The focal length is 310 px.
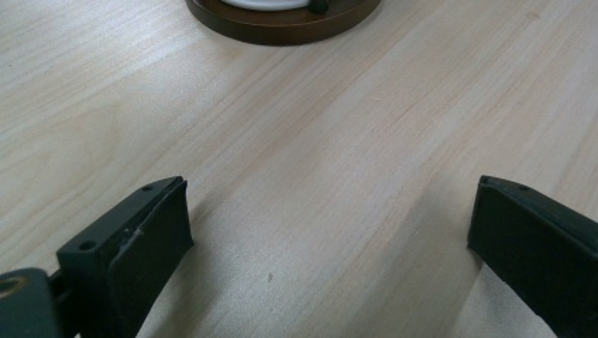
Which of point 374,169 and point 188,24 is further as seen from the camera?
point 188,24

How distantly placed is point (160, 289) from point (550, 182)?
0.13 metres

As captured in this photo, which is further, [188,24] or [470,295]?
[188,24]

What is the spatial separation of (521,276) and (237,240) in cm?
7.6

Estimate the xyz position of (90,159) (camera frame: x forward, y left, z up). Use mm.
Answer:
(112, 76, 3)

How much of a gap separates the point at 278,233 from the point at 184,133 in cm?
5.4

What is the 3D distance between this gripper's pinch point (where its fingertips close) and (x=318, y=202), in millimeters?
11

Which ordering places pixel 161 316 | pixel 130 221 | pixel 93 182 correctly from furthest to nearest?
1. pixel 93 182
2. pixel 161 316
3. pixel 130 221

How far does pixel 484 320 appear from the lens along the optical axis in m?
0.09

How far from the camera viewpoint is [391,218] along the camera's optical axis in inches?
3.94

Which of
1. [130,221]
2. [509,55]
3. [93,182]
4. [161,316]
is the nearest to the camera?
[130,221]

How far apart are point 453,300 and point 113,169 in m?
0.12

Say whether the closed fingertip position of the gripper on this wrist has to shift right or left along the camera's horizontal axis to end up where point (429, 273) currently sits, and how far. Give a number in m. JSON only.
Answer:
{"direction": "right", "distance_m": 0.029}

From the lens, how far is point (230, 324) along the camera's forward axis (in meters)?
0.09

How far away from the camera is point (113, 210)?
0.219 ft

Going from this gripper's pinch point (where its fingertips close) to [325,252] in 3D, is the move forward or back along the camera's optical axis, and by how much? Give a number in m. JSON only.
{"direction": "back", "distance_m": 0.017}

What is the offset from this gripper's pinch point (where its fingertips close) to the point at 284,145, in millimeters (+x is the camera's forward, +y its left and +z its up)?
(1, 16, 15)

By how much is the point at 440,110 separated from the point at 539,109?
0.04m

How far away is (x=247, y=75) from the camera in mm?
130

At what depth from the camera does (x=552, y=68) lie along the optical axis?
5.14 inches

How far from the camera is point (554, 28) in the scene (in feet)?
0.47

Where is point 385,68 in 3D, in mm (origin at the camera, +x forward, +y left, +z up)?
(131, -38, 43)

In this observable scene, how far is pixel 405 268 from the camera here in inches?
3.64

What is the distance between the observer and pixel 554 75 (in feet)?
0.42

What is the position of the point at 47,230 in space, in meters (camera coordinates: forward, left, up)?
(0.099, 0.082, -0.020)

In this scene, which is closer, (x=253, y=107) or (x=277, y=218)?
(x=277, y=218)

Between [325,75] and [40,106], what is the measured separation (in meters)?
0.12
